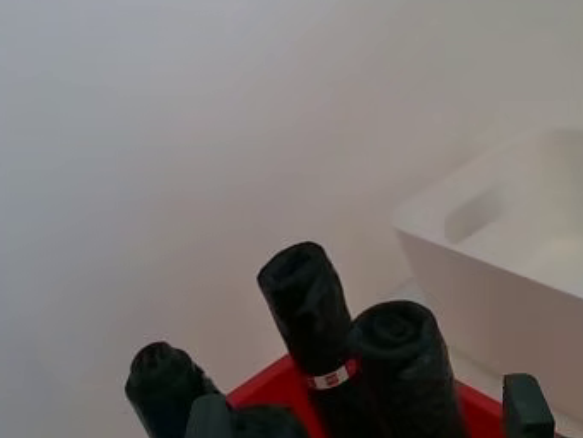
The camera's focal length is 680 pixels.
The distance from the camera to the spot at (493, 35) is 64.6 cm.
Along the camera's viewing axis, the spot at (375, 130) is 59.3 cm out.
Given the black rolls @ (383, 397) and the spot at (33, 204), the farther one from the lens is the spot at (33, 204).
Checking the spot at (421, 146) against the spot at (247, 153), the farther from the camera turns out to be the spot at (421, 146).
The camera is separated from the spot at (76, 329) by 48.4 cm.
